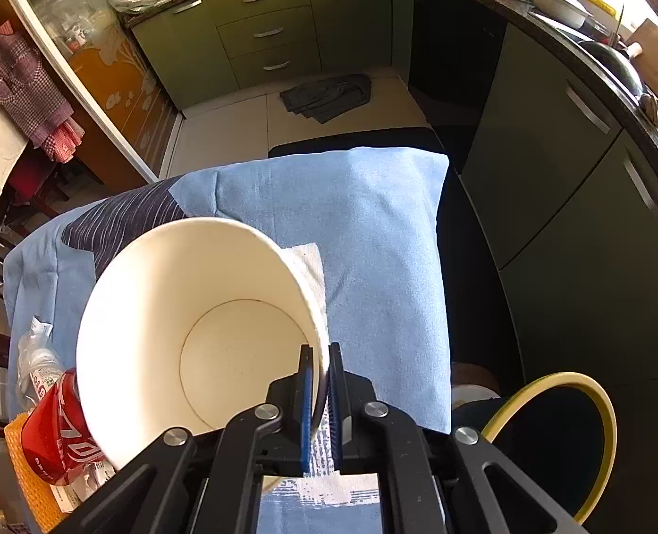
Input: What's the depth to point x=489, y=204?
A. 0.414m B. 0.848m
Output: B
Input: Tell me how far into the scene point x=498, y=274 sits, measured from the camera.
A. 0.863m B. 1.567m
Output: A
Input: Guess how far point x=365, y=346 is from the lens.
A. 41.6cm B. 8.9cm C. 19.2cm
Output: C
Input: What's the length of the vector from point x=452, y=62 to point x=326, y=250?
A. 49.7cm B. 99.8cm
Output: B
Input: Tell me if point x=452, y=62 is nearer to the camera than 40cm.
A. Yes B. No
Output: B
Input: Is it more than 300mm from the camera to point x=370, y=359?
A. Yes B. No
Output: B
